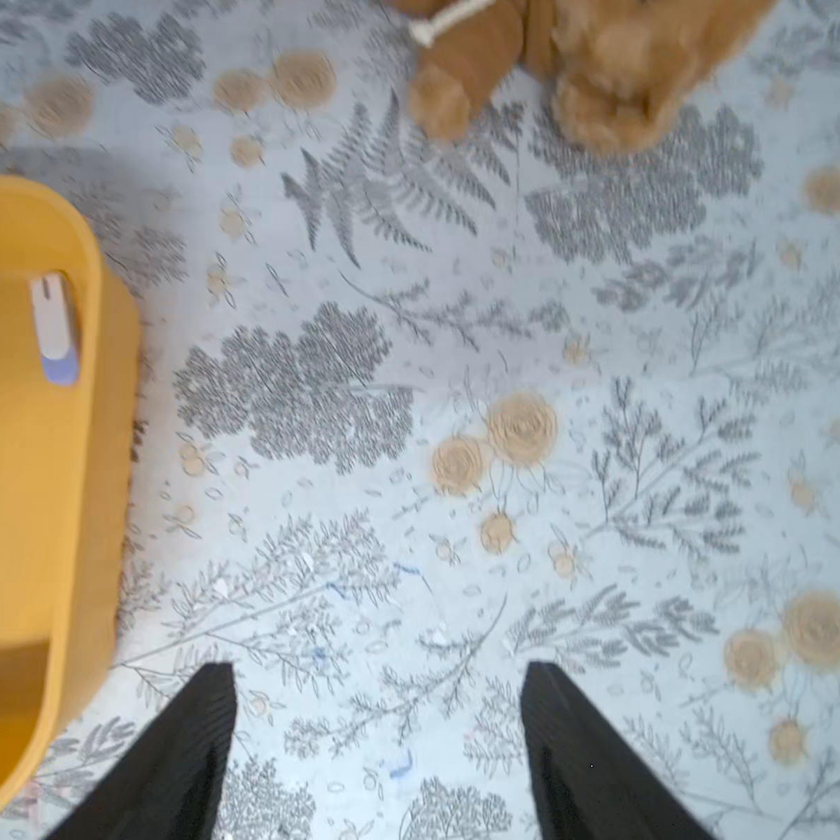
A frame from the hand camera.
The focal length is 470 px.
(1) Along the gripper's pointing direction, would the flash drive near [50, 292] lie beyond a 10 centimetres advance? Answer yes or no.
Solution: Yes.
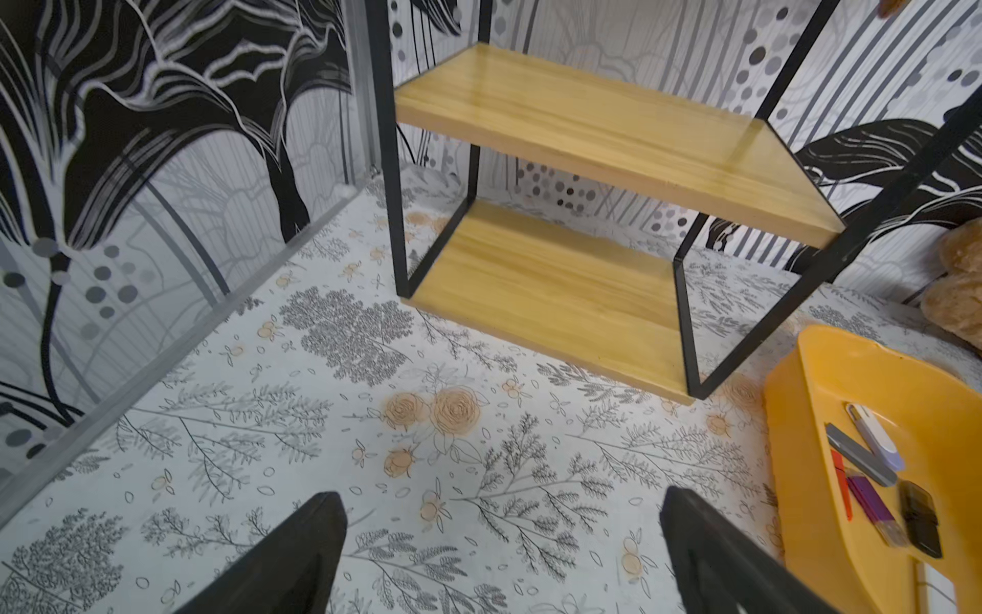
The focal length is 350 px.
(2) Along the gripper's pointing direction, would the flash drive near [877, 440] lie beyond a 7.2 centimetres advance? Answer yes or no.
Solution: Yes.
